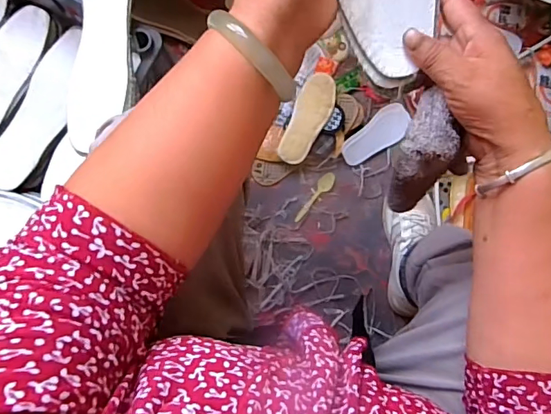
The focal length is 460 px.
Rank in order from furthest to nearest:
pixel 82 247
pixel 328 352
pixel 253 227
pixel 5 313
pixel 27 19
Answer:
1. pixel 253 227
2. pixel 27 19
3. pixel 328 352
4. pixel 82 247
5. pixel 5 313

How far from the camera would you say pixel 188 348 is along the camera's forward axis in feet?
0.997

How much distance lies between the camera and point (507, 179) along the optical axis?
298 mm

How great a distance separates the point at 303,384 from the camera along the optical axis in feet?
0.980

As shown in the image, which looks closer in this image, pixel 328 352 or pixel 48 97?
pixel 328 352

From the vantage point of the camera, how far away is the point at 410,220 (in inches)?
30.92

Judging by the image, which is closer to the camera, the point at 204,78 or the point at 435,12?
the point at 204,78

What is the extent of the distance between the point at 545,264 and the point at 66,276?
29.7 centimetres

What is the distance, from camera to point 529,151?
0.295m

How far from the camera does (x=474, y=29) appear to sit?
0.308m

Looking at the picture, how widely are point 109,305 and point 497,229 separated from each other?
0.848 feet

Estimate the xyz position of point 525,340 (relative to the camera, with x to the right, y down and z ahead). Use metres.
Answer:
(0.177, 0.094, 0.315)

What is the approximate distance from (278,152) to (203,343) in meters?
0.537

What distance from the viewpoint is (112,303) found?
27.8 centimetres

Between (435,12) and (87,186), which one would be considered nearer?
(87,186)

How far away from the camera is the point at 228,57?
0.288m

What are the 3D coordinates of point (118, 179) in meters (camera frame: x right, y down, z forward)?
(-0.093, -0.017, 0.285)

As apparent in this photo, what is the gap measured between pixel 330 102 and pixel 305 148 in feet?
0.297

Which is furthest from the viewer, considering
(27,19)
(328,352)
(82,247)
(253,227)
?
(253,227)

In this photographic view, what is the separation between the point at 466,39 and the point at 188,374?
286 millimetres

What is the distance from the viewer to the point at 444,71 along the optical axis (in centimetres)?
30.5

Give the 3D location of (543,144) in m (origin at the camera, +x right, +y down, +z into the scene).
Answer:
(0.180, -0.042, 0.295)

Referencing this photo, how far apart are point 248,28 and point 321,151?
1.773 feet
